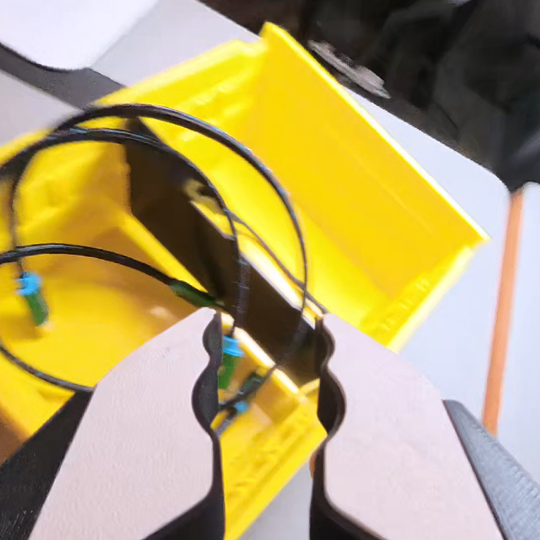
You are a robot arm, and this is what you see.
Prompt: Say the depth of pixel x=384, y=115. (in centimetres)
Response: ~52 centimetres

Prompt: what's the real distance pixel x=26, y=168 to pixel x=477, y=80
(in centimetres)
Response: ~213 centimetres

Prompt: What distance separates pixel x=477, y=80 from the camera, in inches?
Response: ~79 inches

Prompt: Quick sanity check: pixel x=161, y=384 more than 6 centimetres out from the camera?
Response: yep

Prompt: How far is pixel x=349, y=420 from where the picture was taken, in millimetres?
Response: ~84 millimetres

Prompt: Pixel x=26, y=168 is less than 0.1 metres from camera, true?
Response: nope

